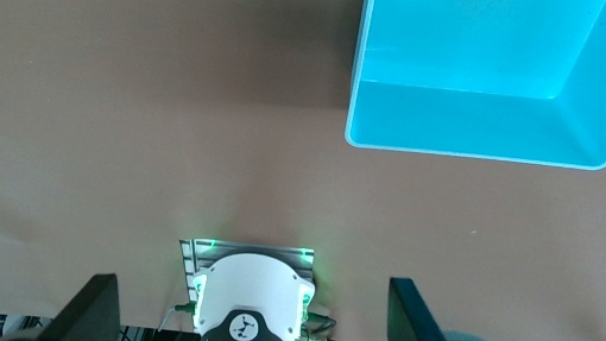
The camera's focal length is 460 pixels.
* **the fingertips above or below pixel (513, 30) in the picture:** Below.
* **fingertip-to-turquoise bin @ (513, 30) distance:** 0.39 m.
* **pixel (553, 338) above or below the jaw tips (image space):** Below.
